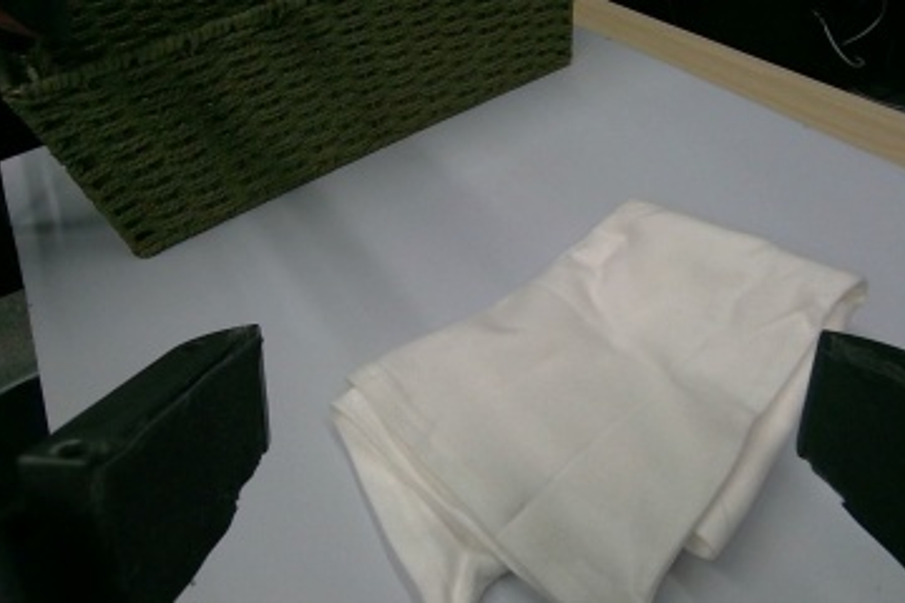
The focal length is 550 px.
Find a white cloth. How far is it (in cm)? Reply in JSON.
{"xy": [564, 433], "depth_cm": 23.3}
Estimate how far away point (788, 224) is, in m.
0.328
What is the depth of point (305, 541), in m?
0.235
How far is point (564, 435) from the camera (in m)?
0.232
